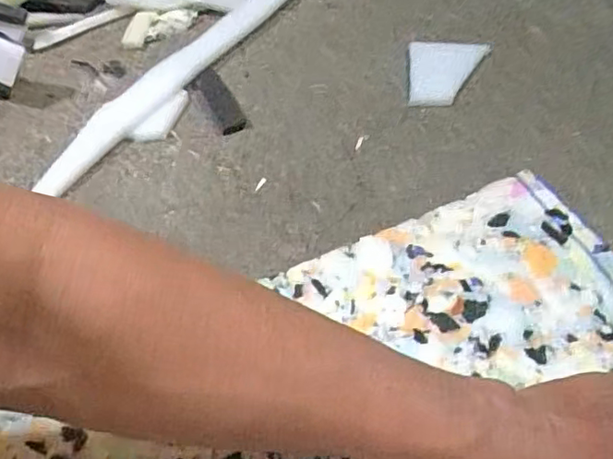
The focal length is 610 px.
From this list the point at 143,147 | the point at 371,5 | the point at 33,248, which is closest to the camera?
the point at 33,248

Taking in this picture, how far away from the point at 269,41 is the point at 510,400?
1.519ft

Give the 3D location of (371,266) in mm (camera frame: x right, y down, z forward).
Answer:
(44, 25, 415)

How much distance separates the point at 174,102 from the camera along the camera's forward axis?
56.3 cm

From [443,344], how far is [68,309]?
242 mm

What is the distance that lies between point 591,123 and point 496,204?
178 mm

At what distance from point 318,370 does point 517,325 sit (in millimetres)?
192

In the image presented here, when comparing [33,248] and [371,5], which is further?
[371,5]

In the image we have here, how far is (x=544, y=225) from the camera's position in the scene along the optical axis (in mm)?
434

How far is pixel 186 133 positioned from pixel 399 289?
0.833 feet

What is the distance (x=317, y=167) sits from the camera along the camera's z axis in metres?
0.525

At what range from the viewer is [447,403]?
0.881 ft

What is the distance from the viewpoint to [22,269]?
192 millimetres

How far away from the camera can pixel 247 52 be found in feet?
2.041

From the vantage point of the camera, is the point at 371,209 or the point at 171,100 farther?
the point at 171,100

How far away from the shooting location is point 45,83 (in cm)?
59.2

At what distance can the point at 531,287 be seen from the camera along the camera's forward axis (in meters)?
0.402

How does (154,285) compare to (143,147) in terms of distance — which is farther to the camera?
(143,147)

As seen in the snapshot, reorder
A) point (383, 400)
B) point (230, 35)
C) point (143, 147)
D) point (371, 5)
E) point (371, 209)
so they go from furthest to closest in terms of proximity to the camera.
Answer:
point (371, 5)
point (230, 35)
point (143, 147)
point (371, 209)
point (383, 400)

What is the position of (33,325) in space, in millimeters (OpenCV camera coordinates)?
(-88, 31, 198)

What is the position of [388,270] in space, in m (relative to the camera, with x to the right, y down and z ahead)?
(0.055, 0.028, 0.413)

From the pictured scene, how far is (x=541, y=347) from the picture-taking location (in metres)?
0.372

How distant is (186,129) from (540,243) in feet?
1.025
